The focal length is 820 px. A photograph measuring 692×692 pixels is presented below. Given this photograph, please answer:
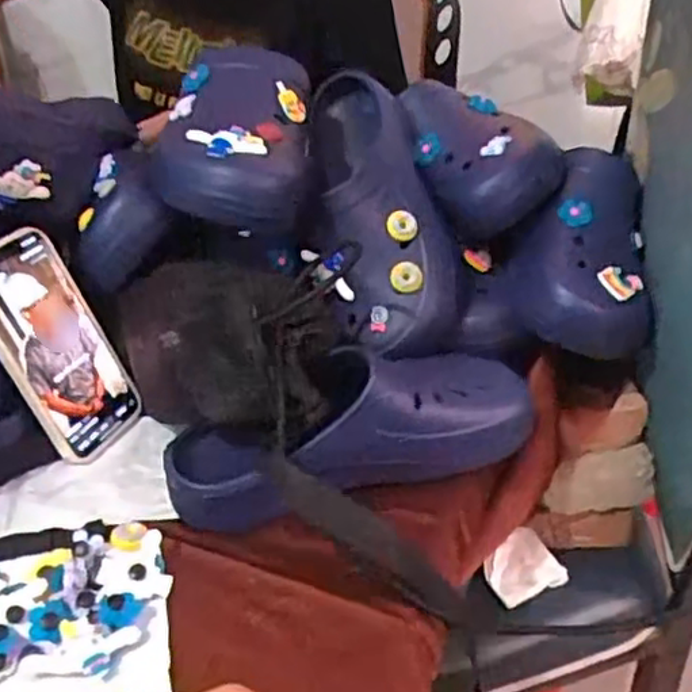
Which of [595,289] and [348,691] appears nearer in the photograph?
[348,691]

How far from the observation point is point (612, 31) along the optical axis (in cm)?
97.9

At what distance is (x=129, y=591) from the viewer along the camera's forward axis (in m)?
0.487

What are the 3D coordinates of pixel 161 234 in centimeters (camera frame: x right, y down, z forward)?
(-13.7, -8.2, 60.2)

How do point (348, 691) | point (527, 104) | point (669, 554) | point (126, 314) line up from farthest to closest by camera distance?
1. point (527, 104)
2. point (669, 554)
3. point (126, 314)
4. point (348, 691)

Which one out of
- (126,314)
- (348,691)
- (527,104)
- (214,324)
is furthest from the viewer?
(527,104)

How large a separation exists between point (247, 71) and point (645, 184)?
13.96 inches

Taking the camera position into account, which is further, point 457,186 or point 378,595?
point 457,186

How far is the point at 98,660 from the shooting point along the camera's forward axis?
447mm

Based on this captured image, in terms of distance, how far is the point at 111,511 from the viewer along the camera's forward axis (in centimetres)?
55.6

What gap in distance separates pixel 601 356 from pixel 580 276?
7.9cm

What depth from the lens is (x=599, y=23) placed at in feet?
3.190

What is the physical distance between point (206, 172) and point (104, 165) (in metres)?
0.133

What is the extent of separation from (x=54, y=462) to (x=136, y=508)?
81mm

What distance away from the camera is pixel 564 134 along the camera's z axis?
1780 mm

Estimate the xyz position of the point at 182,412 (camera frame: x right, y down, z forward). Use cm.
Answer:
(-11.5, 4.7, 57.1)

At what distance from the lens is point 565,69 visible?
5.593 feet

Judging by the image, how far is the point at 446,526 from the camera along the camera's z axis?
56.0 cm

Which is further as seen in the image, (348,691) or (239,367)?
(239,367)

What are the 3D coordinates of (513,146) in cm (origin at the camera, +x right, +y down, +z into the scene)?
(13.8, -16.4, 67.7)

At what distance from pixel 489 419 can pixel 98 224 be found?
33.0 centimetres

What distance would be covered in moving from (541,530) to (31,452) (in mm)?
436

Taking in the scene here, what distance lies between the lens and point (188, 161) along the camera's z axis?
1.940 ft
